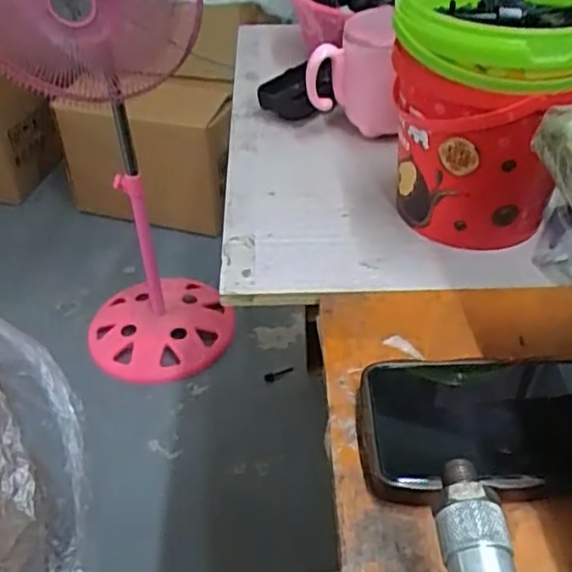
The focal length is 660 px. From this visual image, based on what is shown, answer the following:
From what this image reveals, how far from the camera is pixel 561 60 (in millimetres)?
358

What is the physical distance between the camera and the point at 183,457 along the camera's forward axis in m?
1.19

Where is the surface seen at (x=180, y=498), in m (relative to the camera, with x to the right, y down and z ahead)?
(-0.186, 0.374, 1.166)

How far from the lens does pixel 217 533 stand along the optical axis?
3.755 feet

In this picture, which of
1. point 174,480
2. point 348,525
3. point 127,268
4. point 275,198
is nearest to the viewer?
point 348,525

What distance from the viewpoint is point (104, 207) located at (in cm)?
188.5

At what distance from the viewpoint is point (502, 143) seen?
0.40m

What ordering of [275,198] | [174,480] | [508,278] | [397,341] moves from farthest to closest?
[174,480] > [275,198] > [508,278] > [397,341]

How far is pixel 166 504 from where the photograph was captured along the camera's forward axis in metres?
1.17

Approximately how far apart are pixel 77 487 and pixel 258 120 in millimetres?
523

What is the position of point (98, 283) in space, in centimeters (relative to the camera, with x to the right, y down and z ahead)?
(-44.3, -0.6, 156.9)

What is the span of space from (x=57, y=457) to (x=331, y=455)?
1.999 ft

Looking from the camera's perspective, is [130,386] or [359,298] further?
[130,386]

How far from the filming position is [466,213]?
17.32 inches

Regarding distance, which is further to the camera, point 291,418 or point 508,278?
point 291,418

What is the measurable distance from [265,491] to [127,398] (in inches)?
13.49

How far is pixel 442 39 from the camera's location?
37.6 centimetres

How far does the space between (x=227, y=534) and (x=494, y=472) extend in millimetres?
923

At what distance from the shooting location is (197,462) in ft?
3.86

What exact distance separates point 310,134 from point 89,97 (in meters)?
0.56

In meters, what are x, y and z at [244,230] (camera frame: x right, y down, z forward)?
(-0.030, -0.040, 0.483)

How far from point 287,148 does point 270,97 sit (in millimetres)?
65

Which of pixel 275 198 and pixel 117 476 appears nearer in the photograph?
pixel 275 198
